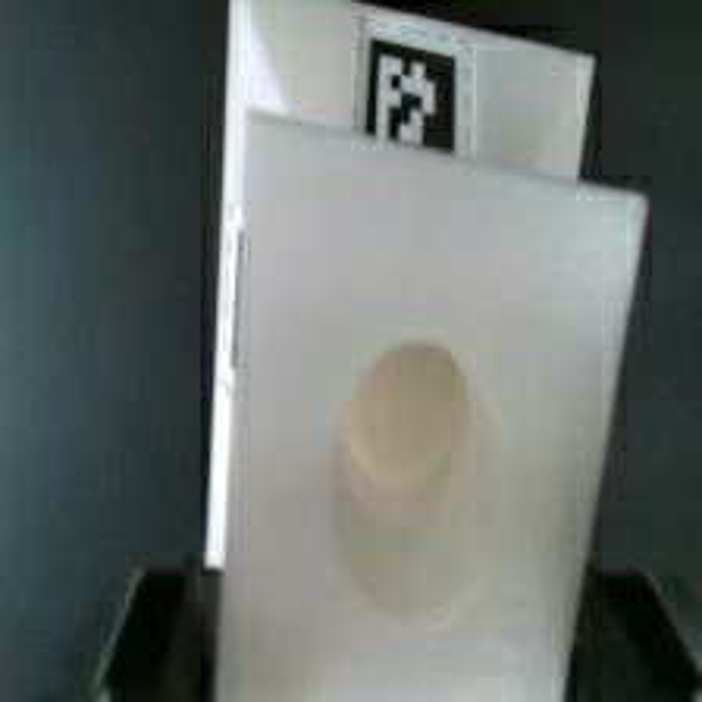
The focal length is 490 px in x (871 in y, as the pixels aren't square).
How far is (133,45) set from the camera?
0.126 m

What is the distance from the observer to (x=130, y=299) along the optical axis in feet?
0.443

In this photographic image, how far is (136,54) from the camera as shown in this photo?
0.126 m

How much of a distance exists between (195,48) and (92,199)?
3.6 centimetres

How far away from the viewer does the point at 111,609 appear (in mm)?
73

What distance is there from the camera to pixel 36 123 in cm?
12.8

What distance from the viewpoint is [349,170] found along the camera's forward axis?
0.212 feet

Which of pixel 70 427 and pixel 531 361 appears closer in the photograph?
pixel 531 361

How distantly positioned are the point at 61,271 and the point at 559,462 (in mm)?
127

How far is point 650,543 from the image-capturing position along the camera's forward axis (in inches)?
5.90

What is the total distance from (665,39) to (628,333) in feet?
0.146

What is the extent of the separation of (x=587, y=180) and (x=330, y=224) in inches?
3.77

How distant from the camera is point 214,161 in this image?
0.428 feet

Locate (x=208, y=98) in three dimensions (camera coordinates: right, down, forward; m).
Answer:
(-0.038, -0.036, 0.128)

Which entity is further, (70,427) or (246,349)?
(70,427)

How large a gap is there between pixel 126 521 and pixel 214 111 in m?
0.072

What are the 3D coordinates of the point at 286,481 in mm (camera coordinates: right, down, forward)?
(-10, 11, 70)

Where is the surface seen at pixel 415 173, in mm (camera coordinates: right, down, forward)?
(8, -13, 65)

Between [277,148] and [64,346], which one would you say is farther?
[64,346]

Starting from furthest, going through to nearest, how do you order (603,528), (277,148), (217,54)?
(603,528)
(217,54)
(277,148)

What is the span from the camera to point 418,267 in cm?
6.7

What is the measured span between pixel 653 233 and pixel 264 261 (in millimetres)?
117

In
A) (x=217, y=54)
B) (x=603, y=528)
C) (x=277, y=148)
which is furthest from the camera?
(x=603, y=528)
